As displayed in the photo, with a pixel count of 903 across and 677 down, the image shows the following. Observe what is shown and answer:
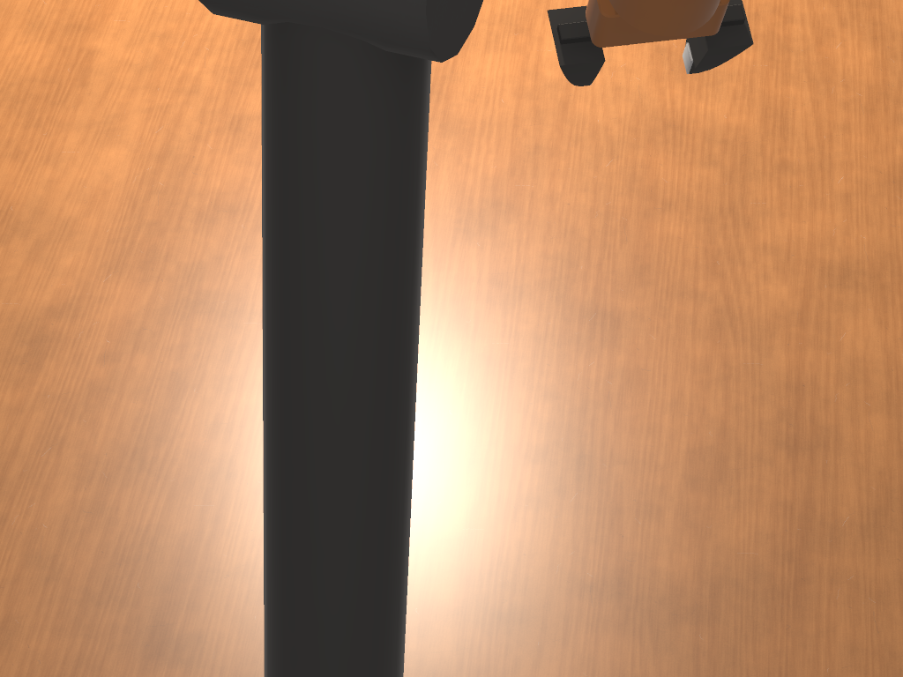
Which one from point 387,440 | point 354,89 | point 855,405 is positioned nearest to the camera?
point 354,89

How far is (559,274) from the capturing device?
1.69m

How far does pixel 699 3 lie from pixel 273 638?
1.470ft

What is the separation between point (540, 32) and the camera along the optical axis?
6.291ft

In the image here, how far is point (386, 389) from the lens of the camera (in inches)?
34.25

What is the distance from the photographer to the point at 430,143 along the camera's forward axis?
71.04 inches

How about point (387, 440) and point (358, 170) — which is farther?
point (387, 440)

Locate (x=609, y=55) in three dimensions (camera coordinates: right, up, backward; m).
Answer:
(0.135, 0.241, -1.893)

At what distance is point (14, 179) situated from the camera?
1771mm

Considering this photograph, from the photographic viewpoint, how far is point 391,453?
0.89 m

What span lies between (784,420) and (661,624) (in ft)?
0.69

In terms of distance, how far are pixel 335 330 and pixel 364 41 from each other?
0.12m

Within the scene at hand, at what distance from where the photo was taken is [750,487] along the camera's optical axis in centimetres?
152.6

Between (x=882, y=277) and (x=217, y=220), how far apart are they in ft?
1.68

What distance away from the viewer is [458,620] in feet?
4.72

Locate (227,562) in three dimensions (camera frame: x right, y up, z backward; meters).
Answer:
(-0.149, -0.149, -1.476)

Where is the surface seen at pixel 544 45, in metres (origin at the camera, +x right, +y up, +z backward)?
(0.080, 0.251, -1.903)

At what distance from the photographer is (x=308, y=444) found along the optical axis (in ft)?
2.89

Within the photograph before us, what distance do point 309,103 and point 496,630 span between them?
70.2 centimetres

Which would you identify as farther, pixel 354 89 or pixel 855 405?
pixel 855 405

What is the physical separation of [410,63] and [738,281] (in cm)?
92.0

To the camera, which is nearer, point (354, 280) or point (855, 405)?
point (354, 280)

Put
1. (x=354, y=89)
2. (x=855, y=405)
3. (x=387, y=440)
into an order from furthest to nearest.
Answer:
(x=855, y=405) > (x=387, y=440) > (x=354, y=89)
